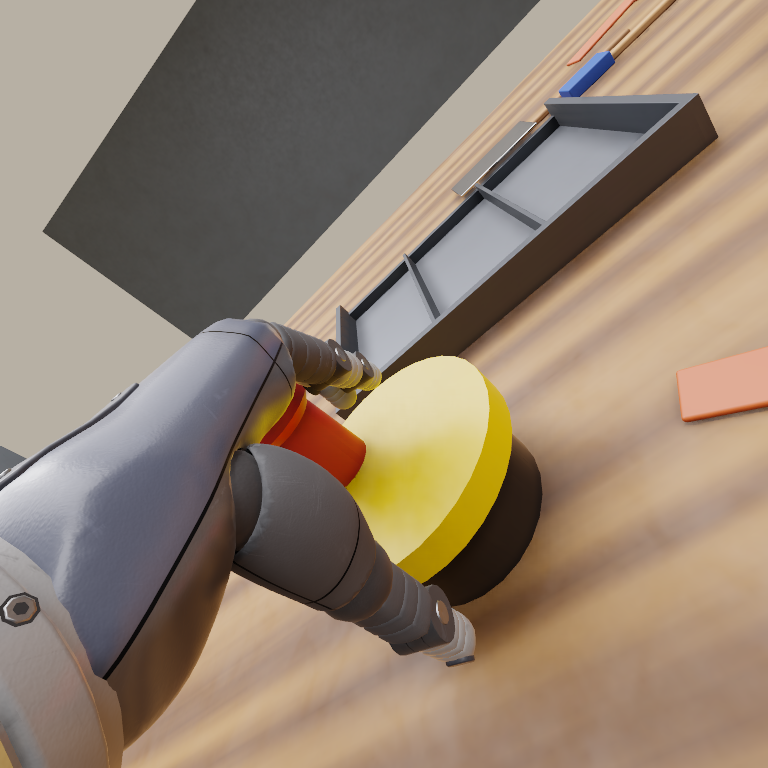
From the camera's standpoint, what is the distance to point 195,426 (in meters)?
0.090

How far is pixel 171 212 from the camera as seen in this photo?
6847 mm

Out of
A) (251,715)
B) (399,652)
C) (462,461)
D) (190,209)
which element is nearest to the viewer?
(399,652)

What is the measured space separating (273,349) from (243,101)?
7434 mm

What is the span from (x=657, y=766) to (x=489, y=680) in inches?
2.66

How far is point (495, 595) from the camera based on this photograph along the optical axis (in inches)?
8.60

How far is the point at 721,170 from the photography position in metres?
0.284

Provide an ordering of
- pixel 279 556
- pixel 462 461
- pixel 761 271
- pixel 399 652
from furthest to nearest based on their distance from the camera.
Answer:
1. pixel 761 271
2. pixel 462 461
3. pixel 399 652
4. pixel 279 556

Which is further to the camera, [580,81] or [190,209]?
[190,209]

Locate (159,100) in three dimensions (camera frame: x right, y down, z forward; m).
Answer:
(-3.028, -3.824, 6.108)

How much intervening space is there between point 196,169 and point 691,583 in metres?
7.701

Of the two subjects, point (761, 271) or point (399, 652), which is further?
point (761, 271)

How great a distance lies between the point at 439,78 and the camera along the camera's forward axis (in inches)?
246.39

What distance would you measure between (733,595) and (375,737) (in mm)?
171

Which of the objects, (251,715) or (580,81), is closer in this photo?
(251,715)

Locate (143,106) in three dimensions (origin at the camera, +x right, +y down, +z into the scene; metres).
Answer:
(-3.254, -3.755, 6.127)

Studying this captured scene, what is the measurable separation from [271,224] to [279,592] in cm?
760.6

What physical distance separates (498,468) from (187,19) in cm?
761.5

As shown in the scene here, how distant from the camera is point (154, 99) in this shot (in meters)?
6.097

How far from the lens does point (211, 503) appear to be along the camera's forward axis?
0.082 m

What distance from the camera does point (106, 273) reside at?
7230 millimetres

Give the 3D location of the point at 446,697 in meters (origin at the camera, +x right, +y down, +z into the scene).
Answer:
(0.028, 0.142, 0.205)

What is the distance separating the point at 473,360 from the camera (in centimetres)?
35.5
